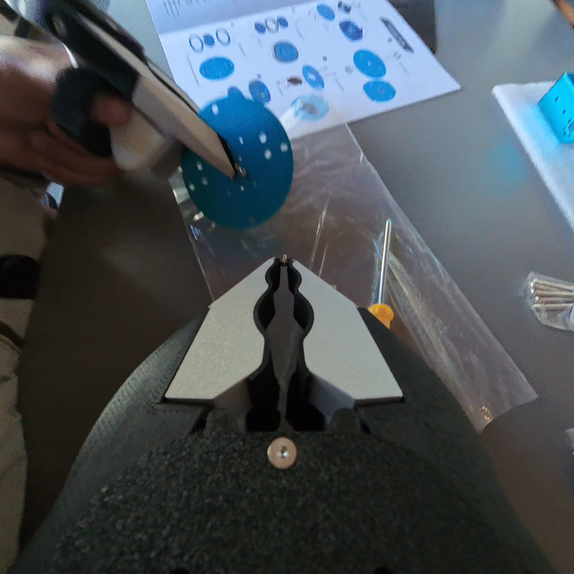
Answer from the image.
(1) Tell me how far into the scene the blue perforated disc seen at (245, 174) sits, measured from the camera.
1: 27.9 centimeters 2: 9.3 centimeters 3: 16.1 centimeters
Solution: 3: 16.1 centimeters
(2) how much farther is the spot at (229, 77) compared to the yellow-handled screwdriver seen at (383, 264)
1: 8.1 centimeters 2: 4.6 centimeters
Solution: 1: 8.1 centimeters
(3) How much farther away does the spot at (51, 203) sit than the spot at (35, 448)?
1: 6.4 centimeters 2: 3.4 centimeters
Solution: 1: 6.4 centimeters
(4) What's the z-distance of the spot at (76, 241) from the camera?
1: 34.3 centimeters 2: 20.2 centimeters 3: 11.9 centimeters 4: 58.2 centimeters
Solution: 2: 20.2 centimeters
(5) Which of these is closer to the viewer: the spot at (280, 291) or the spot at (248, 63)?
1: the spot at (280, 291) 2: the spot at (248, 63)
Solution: 1: the spot at (280, 291)
